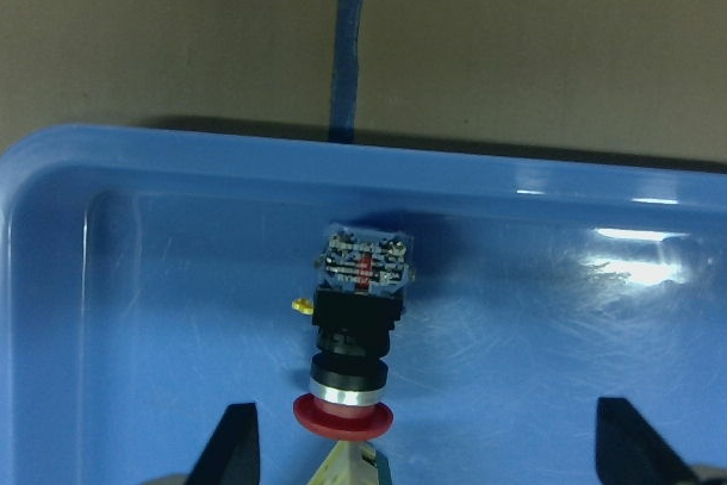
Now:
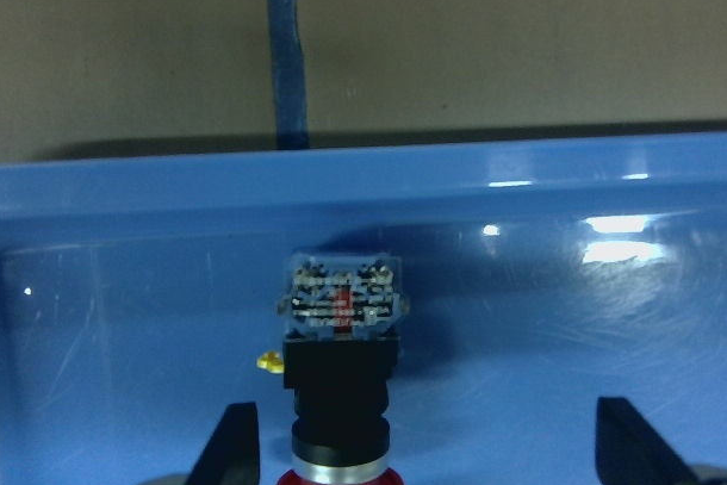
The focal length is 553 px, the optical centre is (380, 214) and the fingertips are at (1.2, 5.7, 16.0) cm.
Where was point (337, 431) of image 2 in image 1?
[347, 364]
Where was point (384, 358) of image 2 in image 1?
[390, 313]
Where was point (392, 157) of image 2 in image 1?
[418, 160]
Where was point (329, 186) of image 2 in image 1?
[366, 175]
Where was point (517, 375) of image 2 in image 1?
[497, 347]
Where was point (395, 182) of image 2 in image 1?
[418, 179]
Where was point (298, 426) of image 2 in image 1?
[318, 357]
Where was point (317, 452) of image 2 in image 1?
[330, 377]
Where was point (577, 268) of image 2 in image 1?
[557, 267]
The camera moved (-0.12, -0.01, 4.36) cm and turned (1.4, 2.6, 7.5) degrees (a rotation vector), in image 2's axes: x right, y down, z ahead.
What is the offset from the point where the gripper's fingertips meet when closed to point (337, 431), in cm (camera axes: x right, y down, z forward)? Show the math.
Match in image 1: (347, 364)
Lens distortion: small
Without the rotation = (347, 364) rotated by (-1.4, -2.6, -7.5) degrees = (342, 384)
Parallax in y = 384 − 431 = -47 px
Pixels from centre = 384 − 214 = 170 px
Depth = (focal length × move down − pixels from centre × move ahead) ÷ parallax = (553 × (-0.01) − 170 × 4.36) ÷ (-47) = (-5.53 − 741.2) ÷ (-47) = -746.73 ÷ (-47) = 15.9 cm
Right of the camera = (x − centre x) × depth ÷ focal length = (337 − 380) × 15.9 ÷ 553 = -1.2 cm
Down from the camera = (y − centre y) × depth ÷ focal length = (431 − 214) × 15.9 ÷ 553 = 6.2 cm
Offset = (right, down, depth) − fingertips = (-1.2, 6.2, 15.9) − (1.2, 5.7, 16.0) = (-2.4, 0.5, -0.1) cm
Between the fingers? maybe
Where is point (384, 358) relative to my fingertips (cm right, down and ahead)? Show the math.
Match in image 1: (390, 313)
Lens distortion: small
Without the rotation = (390, 313) rotated by (-1.4, -2.6, -7.5) degrees = (379, 326)
Parallax in y = 326 − 358 = -32 px
Pixels from centre = 326 − 214 = 112 px
Depth = (focal length × move down − pixels from centre × move ahead) ÷ parallax = (553 × (-0.01) − 112 × 4.36) ÷ (-32) = (-5.53 − 488.32) ÷ (-32) = -493.85 ÷ (-32) = 15.4 cm
Right of the camera = (x − centre x) × depth ÷ focal length = (384 − 380) × 15.4 ÷ 553 = 0.1 cm
Down from the camera = (y − centre y) × depth ÷ focal length = (358 − 214) × 15.4 ÷ 553 = 4.0 cm
Offset = (right, down, depth) − fingertips = (0.1, 4.0, 15.4) − (1.2, 5.7, 16.0) = (-1.1, -1.7, -0.6) cm
Between the fingers? no
